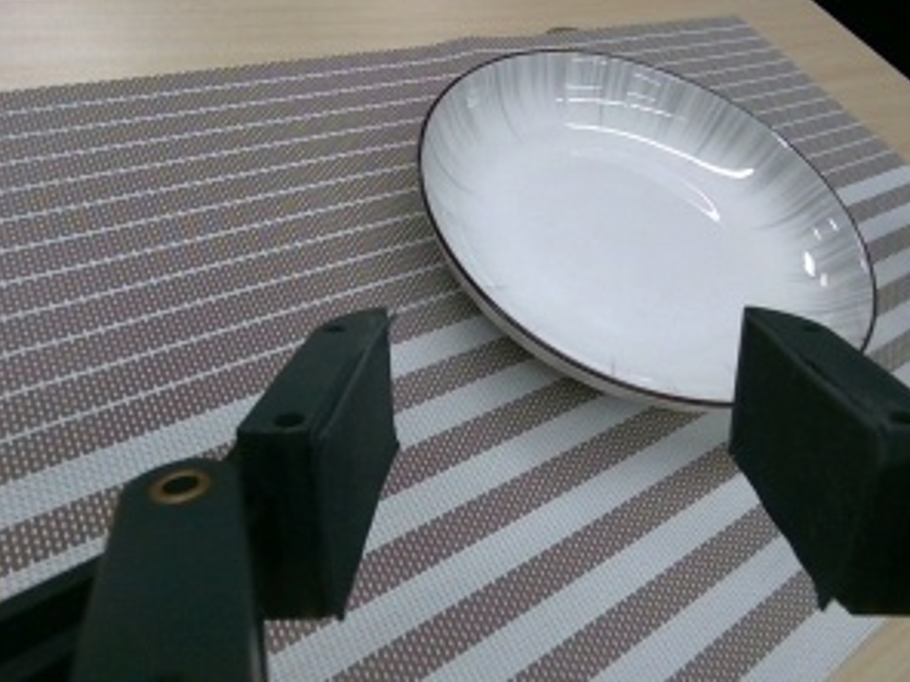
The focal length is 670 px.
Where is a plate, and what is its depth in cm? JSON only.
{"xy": [631, 213], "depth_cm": 28.7}
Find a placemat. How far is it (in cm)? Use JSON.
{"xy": [161, 216], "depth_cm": 22.7}
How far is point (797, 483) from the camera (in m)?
0.09
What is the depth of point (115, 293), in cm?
20.5
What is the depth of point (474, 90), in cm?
27.0
